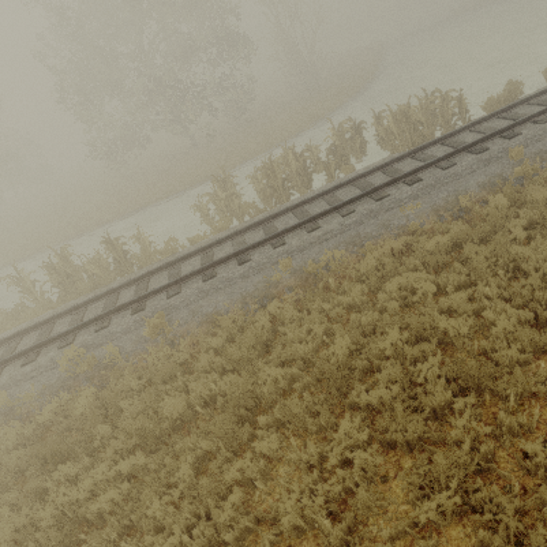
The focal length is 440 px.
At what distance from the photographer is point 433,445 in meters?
5.42

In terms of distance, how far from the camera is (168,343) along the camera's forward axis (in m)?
10.2

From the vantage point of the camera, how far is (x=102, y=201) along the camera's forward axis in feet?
99.4

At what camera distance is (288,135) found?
27.5 meters

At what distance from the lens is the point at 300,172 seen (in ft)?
55.5

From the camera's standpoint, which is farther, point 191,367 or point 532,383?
point 191,367

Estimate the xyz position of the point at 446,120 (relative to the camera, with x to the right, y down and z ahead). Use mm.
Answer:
(6193, -5376, 15575)

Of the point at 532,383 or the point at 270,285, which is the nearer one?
the point at 532,383

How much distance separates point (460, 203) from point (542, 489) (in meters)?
7.45

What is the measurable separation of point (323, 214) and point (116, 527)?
27.9 feet

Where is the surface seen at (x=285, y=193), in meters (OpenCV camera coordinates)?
(0.52, -2.80, 16.15)

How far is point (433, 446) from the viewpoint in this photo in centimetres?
540

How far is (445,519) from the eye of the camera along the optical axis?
453 centimetres

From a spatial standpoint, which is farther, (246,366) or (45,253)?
(45,253)

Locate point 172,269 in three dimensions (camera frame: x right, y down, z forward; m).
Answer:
(-2.84, -0.05, 13.22)

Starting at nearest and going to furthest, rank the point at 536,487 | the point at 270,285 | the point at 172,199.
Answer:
the point at 536,487
the point at 270,285
the point at 172,199

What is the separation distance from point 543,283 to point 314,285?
192 inches

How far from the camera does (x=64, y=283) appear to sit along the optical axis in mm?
16321

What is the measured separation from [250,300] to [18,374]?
20.1 feet

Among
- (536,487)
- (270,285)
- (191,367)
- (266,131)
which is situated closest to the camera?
(536,487)

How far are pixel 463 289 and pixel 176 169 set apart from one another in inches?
1028

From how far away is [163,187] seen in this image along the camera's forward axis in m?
26.4
